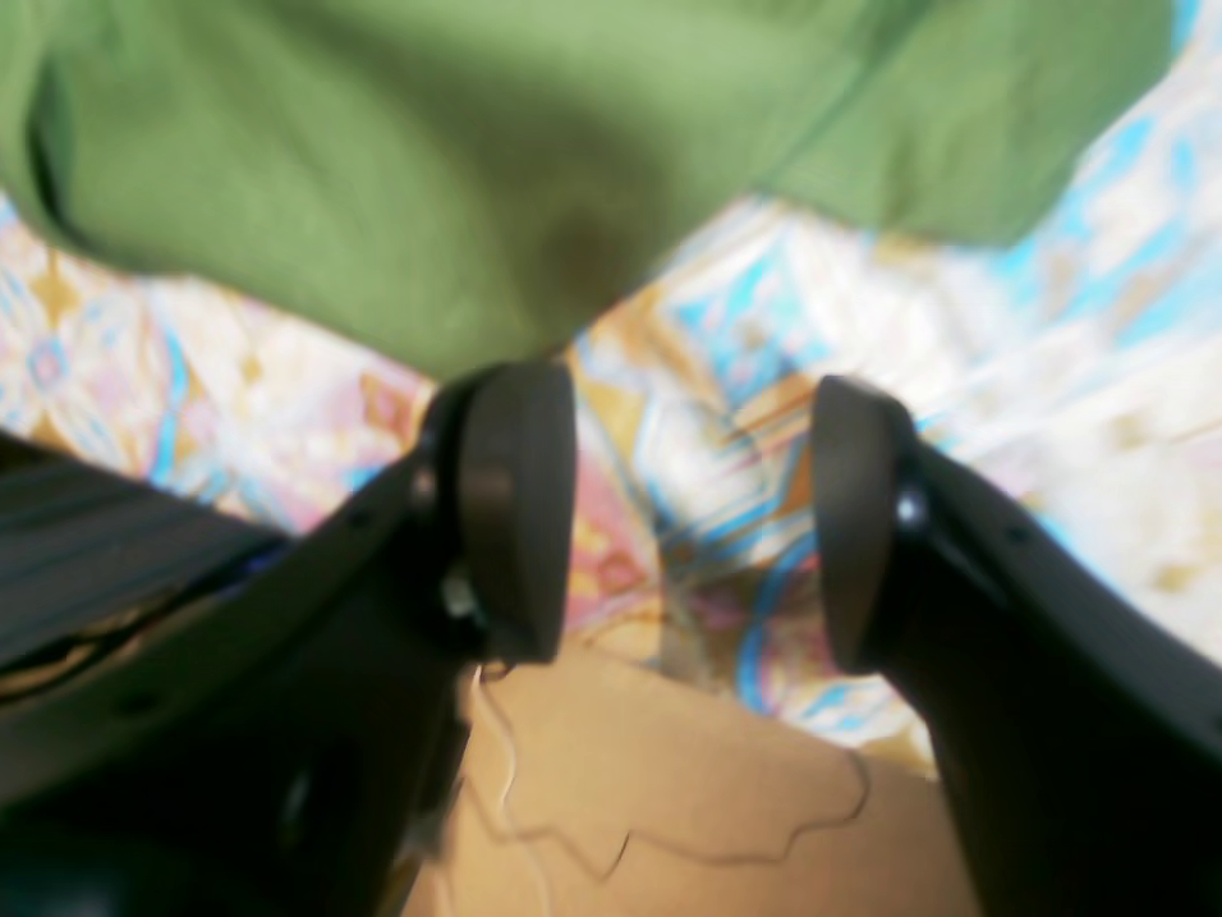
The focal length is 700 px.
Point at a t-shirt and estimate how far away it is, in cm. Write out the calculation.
Location: (373, 154)
Edge pixels: (3, 189), (1062, 189)
Size in the image = 1062 - 3 = 1059 px
Real size ≈ 22.9 cm
Distance = focal length · real size / size in the image = 700 · 22.9 / 1059 = 15.1 cm
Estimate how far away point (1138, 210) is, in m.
0.130
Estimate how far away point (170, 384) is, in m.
0.185
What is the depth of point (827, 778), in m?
1.038
